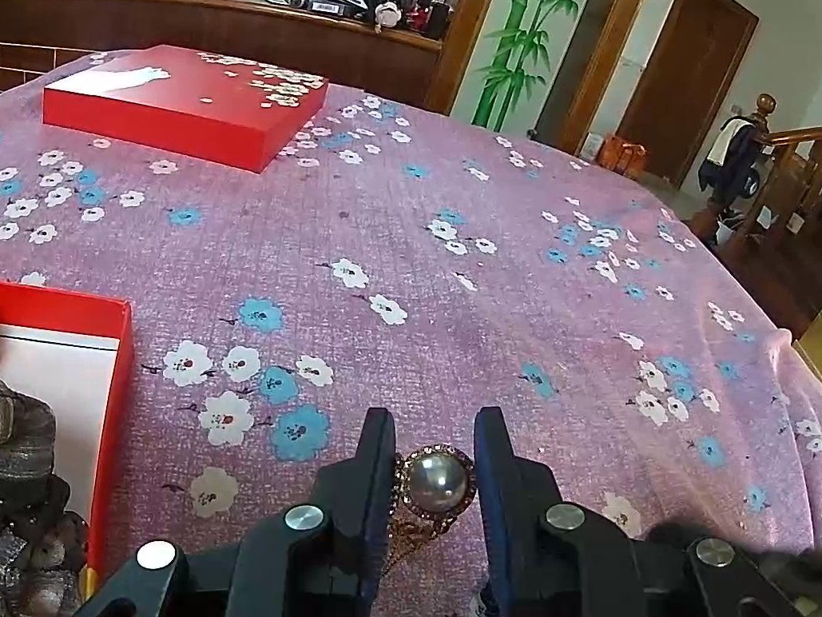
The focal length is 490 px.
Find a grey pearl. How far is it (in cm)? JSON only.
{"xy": [437, 477], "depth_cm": 10.6}
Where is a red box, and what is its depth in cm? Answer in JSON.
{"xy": [170, 98], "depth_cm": 35.0}
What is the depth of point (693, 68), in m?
3.824
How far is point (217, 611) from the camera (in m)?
0.062
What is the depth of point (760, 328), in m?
0.444
